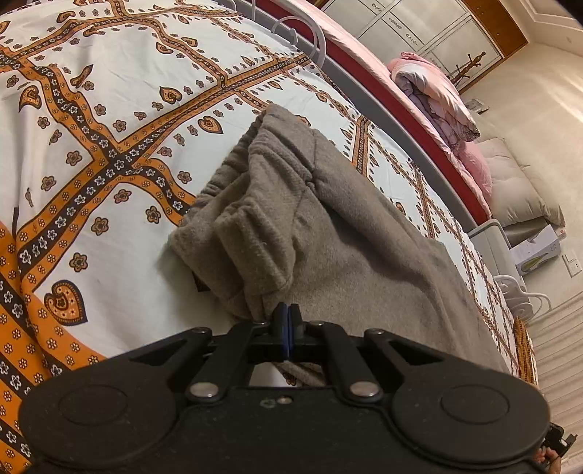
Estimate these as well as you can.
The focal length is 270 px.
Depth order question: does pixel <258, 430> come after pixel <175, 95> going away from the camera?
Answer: No.
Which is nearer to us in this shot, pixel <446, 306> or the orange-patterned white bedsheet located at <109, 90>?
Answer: orange-patterned white bedsheet located at <109, 90>
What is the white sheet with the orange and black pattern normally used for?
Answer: It is used to cover a mattress or bed.
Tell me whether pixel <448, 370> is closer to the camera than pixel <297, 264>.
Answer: Yes.
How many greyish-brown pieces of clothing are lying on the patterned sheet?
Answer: Just one
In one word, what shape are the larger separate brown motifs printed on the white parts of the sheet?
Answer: Teardrop
